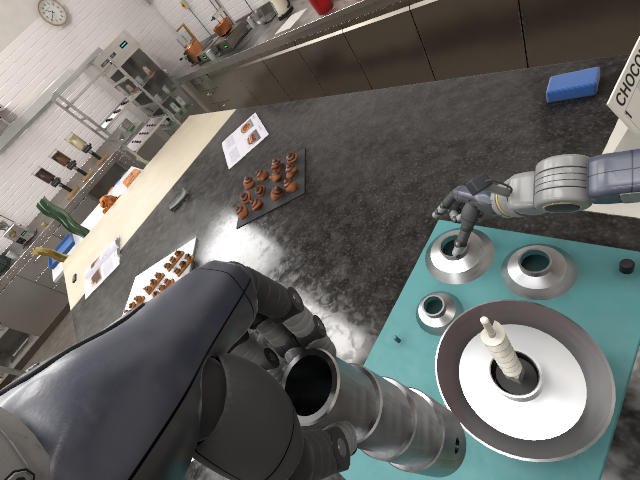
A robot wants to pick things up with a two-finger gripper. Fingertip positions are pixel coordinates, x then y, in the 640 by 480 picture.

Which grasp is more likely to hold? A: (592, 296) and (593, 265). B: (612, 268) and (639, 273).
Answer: B

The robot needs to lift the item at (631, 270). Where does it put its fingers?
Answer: [[626, 284], [628, 253]]

